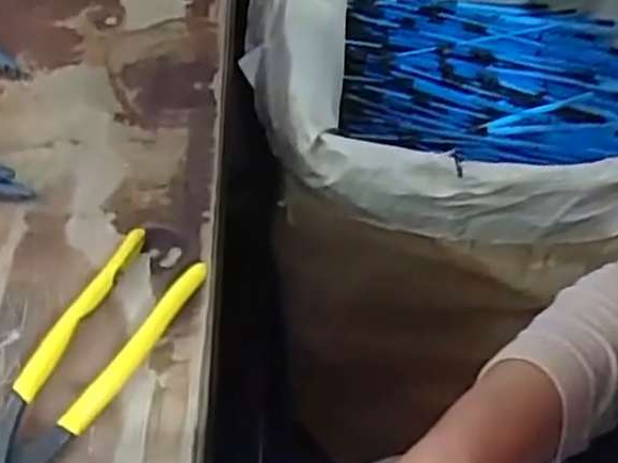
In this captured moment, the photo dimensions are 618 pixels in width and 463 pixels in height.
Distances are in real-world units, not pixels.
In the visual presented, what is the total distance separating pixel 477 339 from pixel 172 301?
1.247 feet

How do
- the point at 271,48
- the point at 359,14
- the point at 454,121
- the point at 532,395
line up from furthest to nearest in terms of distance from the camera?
the point at 359,14 → the point at 454,121 → the point at 271,48 → the point at 532,395

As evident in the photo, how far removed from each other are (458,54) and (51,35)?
0.402 meters

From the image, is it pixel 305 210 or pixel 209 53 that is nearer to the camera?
pixel 209 53

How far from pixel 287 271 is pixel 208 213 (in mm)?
235

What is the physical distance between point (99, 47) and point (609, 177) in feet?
1.121

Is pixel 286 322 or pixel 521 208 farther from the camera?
pixel 286 322

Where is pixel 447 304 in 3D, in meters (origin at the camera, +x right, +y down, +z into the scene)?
(0.118, 0.063, 0.660)

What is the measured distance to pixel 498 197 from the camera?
50.4 cm

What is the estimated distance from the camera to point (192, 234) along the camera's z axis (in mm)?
433

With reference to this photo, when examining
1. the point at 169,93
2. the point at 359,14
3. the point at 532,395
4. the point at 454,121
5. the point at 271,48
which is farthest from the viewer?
the point at 359,14

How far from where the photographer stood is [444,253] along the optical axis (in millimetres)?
568

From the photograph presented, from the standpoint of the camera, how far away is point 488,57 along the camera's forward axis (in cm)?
75.4

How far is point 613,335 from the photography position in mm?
419

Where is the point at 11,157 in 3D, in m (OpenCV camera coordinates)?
(-0.183, -0.046, 0.465)

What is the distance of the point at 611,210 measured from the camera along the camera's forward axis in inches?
21.28

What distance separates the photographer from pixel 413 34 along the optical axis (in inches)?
30.00

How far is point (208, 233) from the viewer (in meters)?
0.433

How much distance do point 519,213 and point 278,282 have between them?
24.3 cm

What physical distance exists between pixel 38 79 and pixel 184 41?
9.6cm

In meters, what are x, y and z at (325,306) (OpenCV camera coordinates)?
(0.015, 0.069, 0.707)

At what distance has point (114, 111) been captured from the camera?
47.7 centimetres

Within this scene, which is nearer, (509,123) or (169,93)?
(169,93)
